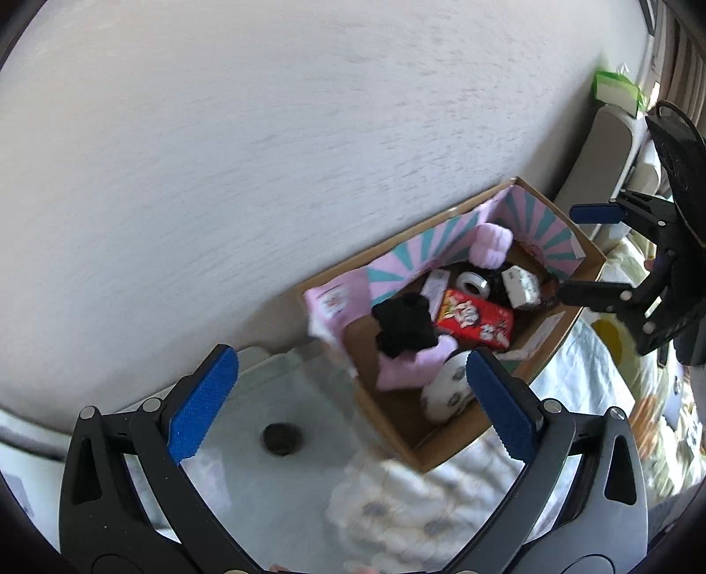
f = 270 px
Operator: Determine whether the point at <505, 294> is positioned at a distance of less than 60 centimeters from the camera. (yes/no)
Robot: yes
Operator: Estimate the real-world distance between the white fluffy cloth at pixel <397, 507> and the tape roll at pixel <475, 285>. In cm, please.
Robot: 27.1 centimeters
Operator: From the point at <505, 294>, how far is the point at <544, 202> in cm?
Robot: 13.1 centimeters
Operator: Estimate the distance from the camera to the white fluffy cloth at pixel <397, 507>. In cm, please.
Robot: 21.9 centimeters
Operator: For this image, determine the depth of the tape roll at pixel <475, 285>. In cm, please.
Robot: 29.4 centimeters
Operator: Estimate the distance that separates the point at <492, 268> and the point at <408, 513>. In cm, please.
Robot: 30.3 centimeters
